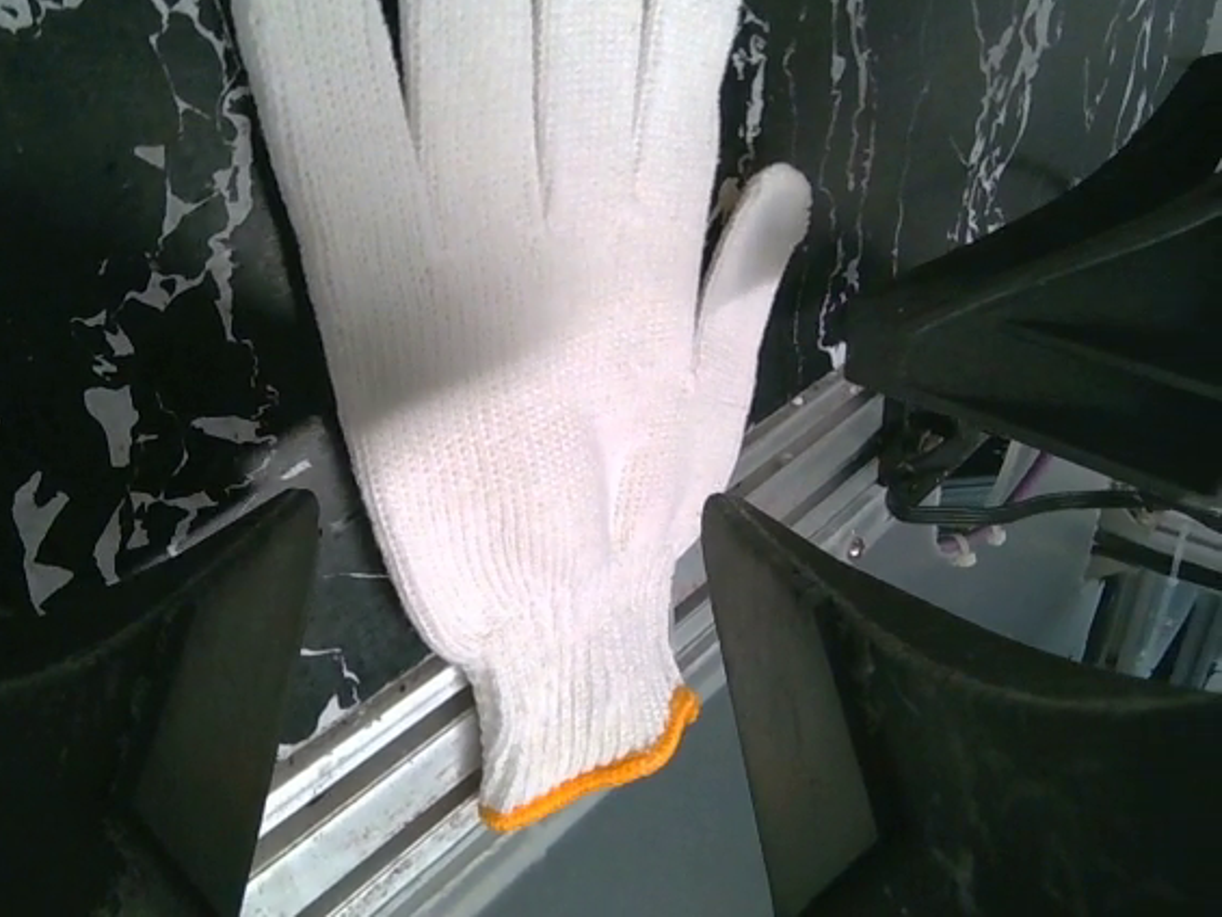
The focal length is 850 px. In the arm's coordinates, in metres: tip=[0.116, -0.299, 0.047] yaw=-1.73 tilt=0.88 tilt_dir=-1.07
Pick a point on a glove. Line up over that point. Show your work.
Glove: pixel (541, 386)
Spot straight below the gripper: (410, 460)
Gap right in the image ≈ 0.035 m
Gap up in the image ≈ 0.008 m
Image right, in the arm's axes = (cos(yaw), sin(yaw)) = (cos(-1.73), sin(-1.73)) = (-0.159, -0.987)
Image up, in the arm's axes = (-sin(yaw), cos(yaw)) = (0.987, -0.159)
Move = gap right × image right + gap up × image up = 0.035 × (-0.159, -0.987) + 0.008 × (0.987, -0.159) = (0.002, -0.036) m
Target = tip + move = (0.116, -0.299) + (0.002, -0.036) = (0.118, -0.335) m
Distance to move = √(0.002² + (-0.036)²) = 0.036 m
Lined up to begin with (within 0.02 m)? 0.036 ≥ 0.02, so no
